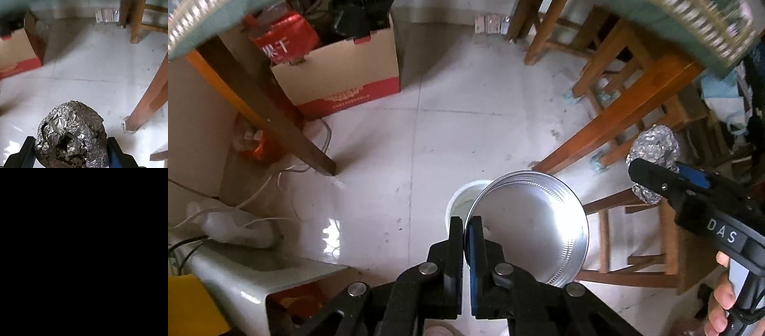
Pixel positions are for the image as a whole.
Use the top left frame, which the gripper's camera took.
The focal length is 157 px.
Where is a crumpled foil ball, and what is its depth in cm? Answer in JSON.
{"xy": [70, 147], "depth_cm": 9.9}
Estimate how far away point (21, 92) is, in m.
0.803
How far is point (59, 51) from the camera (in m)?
0.868
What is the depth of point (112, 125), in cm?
66.4
